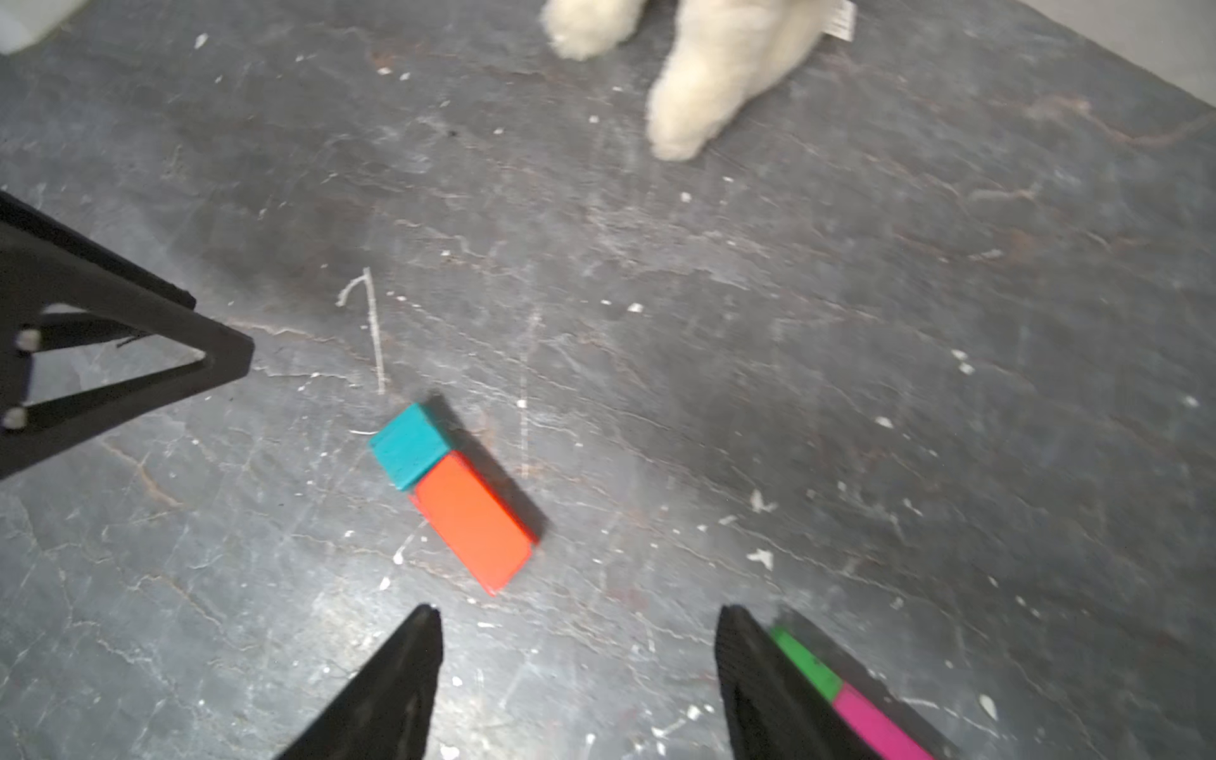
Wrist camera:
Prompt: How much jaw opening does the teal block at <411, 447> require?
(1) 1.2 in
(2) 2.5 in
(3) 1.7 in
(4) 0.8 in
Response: 1

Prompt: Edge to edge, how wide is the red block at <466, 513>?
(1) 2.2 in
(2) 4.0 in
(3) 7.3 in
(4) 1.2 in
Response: 4

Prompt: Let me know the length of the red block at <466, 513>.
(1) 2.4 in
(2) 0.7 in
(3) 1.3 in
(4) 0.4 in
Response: 1

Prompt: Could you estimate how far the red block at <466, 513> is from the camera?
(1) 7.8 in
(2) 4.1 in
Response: 1

